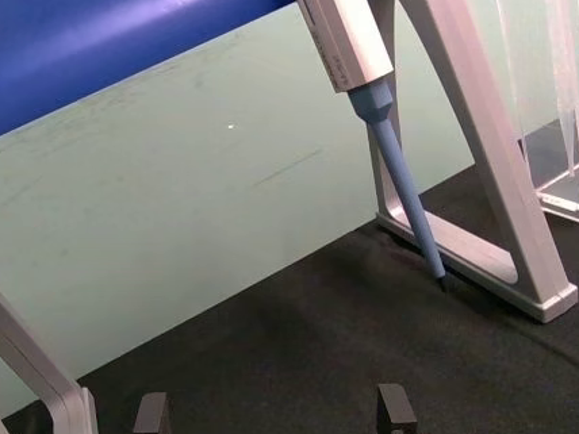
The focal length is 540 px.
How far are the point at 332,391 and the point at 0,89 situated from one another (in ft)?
0.780

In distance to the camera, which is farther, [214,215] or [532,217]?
[214,215]

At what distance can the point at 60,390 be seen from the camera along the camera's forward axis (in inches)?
14.20

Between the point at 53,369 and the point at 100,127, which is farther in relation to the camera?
the point at 100,127

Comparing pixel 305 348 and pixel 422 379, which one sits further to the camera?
pixel 305 348

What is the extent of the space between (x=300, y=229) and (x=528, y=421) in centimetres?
56.0

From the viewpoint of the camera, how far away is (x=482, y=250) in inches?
14.20

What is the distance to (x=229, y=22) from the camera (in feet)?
0.786

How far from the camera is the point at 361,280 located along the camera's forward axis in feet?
1.305

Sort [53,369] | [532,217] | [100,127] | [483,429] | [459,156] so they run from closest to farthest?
[483,429]
[532,217]
[53,369]
[100,127]
[459,156]

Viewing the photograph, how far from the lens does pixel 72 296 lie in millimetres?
700

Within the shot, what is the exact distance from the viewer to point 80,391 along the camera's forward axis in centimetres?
37.8

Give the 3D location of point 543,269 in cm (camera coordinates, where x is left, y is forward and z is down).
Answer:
(-14.2, 30.9, 2.9)

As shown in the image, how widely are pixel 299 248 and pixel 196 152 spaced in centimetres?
22.8

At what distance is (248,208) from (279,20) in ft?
0.851

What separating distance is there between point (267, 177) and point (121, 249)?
22.4 cm

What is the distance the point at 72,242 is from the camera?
674 millimetres

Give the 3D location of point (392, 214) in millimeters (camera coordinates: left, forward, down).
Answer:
(-80, 425, -2)

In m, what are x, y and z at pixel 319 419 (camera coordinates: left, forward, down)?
(-0.017, 0.304, 0.114)

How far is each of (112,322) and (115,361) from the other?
33.3cm

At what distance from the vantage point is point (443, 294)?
358mm

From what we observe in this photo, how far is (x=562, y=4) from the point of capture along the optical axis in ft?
1.045

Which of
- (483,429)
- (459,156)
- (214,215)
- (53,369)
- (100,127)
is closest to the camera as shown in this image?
(483,429)
